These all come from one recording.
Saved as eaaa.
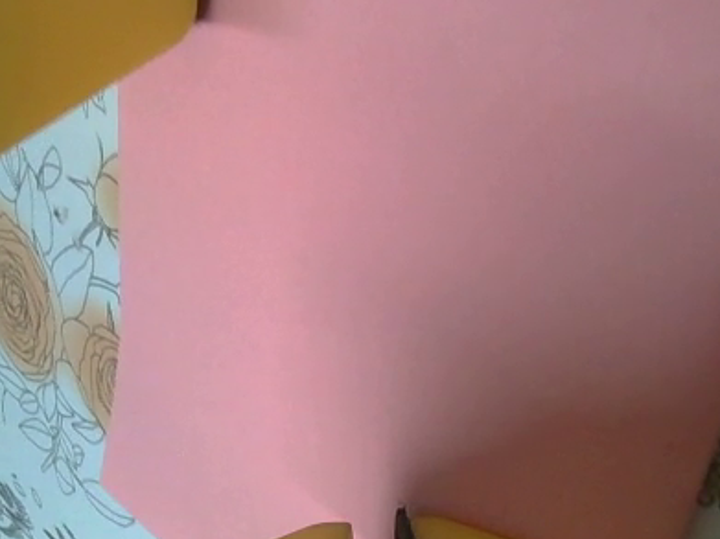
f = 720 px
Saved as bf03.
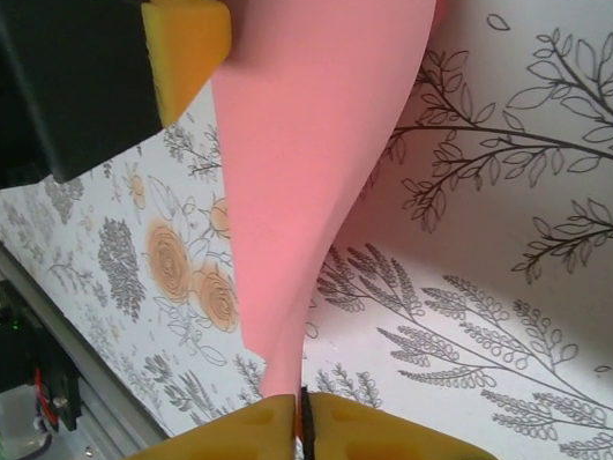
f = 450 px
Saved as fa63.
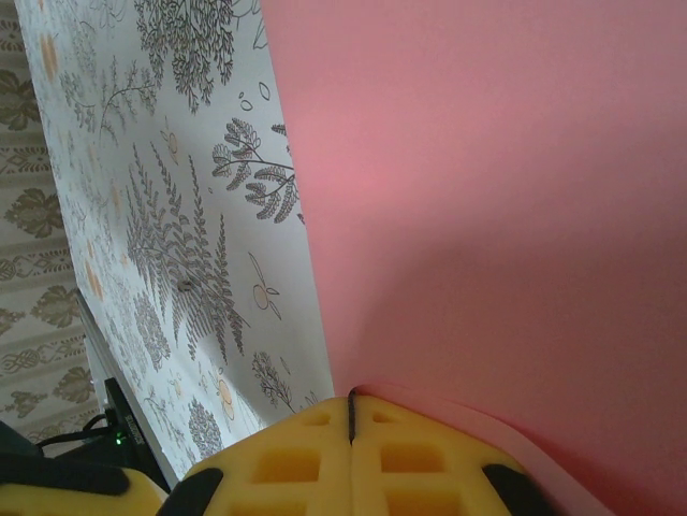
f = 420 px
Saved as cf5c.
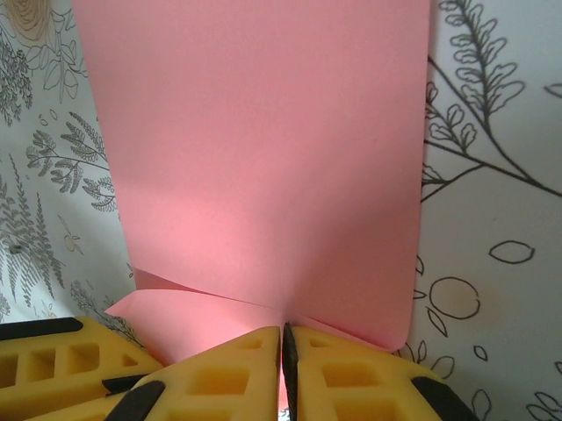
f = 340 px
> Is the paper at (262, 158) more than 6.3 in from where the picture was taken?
no
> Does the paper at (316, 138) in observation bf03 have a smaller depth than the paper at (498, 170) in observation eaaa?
no
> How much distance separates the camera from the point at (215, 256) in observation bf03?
7.6 in
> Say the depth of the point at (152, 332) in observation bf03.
9.8 in
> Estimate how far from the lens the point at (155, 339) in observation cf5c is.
5.3 in
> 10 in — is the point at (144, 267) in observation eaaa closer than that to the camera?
yes
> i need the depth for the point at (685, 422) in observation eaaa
2.6 in
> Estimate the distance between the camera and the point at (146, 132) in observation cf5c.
4.2 in
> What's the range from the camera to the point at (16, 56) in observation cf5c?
5.5 in
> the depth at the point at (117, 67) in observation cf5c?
4.2 in
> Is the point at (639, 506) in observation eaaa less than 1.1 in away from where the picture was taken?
no
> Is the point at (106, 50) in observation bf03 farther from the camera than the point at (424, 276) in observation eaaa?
yes
